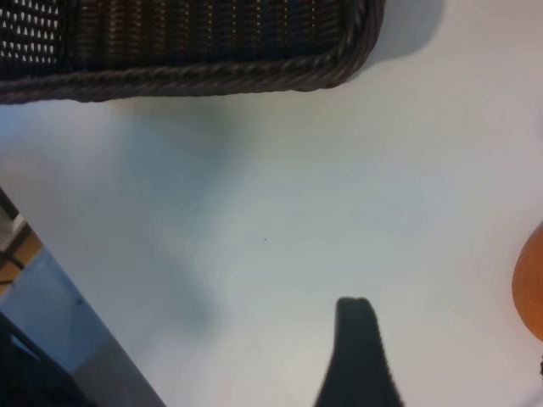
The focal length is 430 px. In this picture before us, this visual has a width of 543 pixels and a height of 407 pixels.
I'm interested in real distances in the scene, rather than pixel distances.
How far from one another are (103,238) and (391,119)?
0.717ft

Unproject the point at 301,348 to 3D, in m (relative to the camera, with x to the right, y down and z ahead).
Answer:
(0.018, 0.101, 0.287)

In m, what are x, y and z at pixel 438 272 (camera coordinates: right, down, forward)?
(0.100, 0.049, 0.269)

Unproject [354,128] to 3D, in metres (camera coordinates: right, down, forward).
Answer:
(0.050, -0.041, 0.272)

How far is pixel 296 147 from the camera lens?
0.28 meters

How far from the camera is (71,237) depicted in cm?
32.8

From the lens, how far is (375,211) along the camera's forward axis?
27.1 centimetres

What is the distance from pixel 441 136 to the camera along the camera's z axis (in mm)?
259

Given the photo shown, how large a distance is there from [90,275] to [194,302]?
84 millimetres

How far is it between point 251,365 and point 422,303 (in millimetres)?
119

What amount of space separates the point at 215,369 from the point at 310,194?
0.449ft

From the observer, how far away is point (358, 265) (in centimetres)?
27.5

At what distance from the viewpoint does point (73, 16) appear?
308mm

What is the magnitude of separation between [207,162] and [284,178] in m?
0.06

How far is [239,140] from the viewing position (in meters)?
0.29

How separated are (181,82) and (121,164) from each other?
97 mm

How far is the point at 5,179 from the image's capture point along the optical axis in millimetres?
349

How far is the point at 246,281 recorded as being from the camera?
29.5 cm
